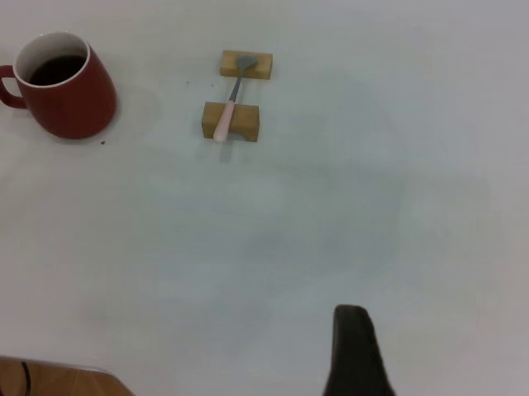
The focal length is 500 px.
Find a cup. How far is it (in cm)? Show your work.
Pixel: (69, 102)
Edge pixels: (37, 121), (89, 45)
Apparent size = sqrt((89 - 37)^2 + (121 - 45)^2) = 92 px
Actual size ≈ 10.0 cm
Distance from the camera = focal length * actual size / apparent size = 500 * 10.0 / 92 = 54.3 cm
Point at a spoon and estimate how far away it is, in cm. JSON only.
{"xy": [226, 115], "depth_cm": 53.7}
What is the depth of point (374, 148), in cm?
56.4
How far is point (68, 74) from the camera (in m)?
0.566
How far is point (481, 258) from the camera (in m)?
0.502
